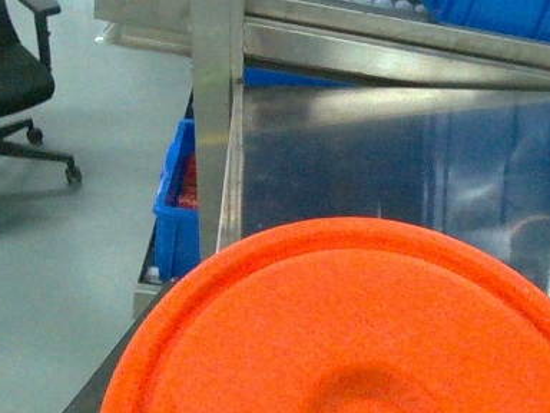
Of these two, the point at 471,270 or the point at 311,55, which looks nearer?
the point at 471,270

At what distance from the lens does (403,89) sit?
740 mm

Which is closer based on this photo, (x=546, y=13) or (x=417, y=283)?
(x=417, y=283)

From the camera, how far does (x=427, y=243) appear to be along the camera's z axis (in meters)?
0.072

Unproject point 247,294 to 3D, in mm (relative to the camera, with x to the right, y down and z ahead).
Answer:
(-4, 11, 71)

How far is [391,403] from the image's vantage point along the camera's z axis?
0.071 m

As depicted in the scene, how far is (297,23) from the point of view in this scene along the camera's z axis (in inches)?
29.90

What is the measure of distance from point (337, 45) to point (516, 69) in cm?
24.4

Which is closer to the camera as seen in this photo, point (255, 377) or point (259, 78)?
point (255, 377)

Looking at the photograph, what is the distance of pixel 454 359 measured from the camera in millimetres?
71

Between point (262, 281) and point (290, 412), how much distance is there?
0.016m

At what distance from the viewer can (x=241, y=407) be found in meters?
0.070

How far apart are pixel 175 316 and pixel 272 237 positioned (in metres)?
0.015

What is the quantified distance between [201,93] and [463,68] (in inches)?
13.64

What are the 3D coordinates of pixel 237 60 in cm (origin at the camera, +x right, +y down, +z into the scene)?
(-5.0, -18.7, 72.5)

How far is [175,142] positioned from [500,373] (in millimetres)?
1161

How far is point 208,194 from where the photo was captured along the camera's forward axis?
829 millimetres

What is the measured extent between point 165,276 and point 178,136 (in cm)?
30.4

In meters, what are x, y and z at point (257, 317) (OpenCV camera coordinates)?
(-0.002, 0.013, 0.071)

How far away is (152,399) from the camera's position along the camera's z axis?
0.230 feet

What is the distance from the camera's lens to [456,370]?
0.232 ft
